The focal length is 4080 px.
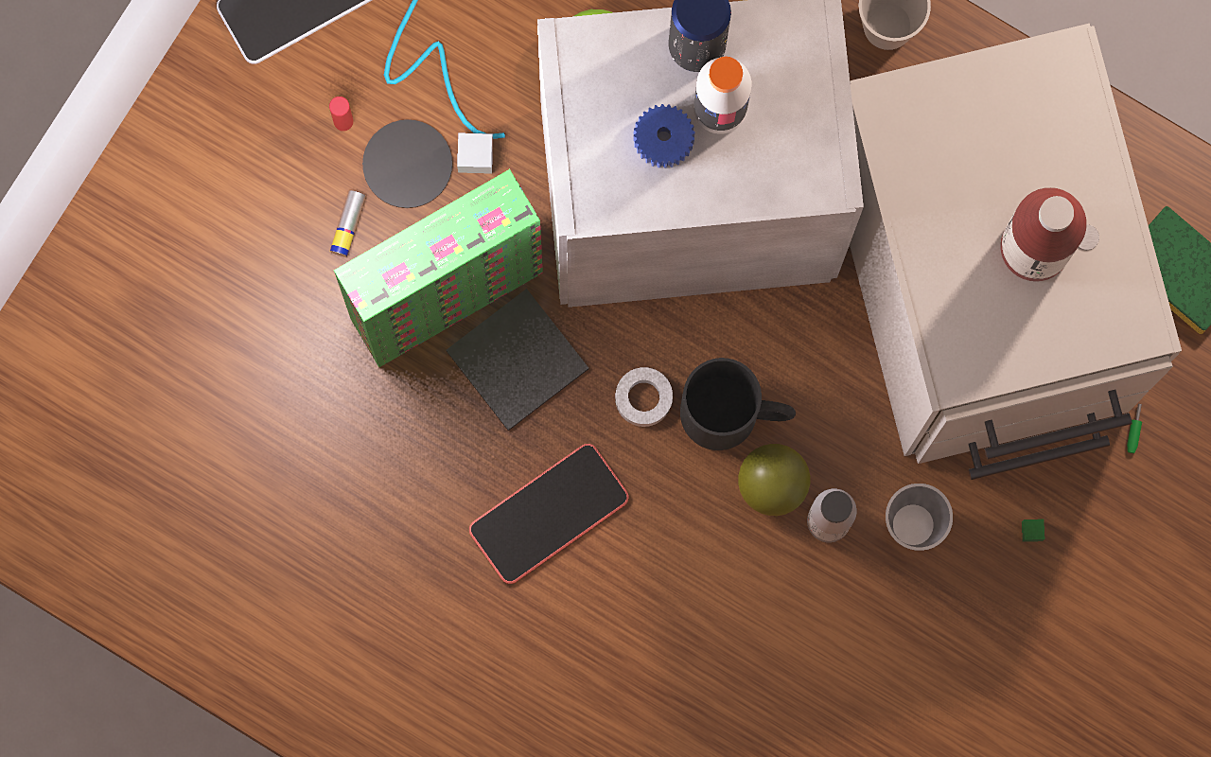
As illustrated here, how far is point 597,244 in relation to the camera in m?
3.77

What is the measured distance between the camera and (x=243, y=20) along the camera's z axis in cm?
414.5

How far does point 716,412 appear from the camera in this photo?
4.09m

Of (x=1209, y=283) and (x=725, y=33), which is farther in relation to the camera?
(x=1209, y=283)

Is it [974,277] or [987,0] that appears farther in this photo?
[987,0]

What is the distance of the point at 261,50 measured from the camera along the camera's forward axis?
414.1 centimetres

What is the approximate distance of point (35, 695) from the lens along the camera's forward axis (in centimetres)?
470.5

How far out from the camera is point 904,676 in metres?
4.06

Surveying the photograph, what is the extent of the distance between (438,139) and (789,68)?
50.8cm

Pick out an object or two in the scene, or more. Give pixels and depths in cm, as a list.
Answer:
- can (698, 31): 362.4 cm
- phone (549, 513): 407.5 cm

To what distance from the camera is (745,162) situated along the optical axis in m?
3.74

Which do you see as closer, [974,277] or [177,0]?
[974,277]

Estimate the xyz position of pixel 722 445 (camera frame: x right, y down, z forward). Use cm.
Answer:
(11.6, 6.6, 405.2)

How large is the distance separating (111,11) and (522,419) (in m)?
1.00

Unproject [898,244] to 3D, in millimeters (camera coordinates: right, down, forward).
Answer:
(272, -124, 3791)

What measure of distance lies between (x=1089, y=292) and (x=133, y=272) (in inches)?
38.68

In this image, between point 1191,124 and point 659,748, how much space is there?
1.20m

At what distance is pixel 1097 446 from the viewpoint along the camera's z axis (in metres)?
4.01
